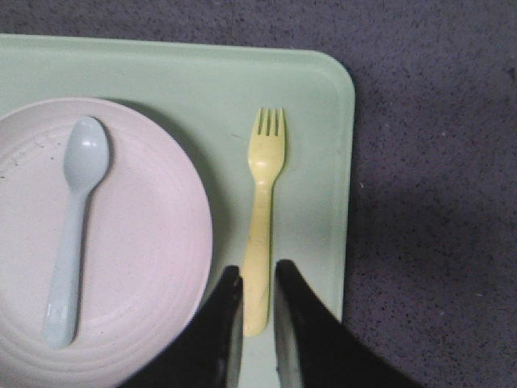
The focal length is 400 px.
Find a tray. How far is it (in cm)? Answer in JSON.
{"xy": [203, 92], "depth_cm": 29.9}
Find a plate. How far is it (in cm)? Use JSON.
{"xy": [148, 258], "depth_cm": 27.8}
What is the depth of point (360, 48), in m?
0.30
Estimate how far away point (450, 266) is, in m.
0.27
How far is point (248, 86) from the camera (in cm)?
29.8
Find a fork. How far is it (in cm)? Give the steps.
Position in the image: (266, 153)
Edge pixels: (256, 334), (269, 109)
Apparent size = sqrt((269 - 256)**2 + (334 - 109)**2) = 225 px
Real size ~ 15.8 cm
Distance from the camera = focal length * real size / apparent size = 400 * 15.8 / 225 = 28.1 cm
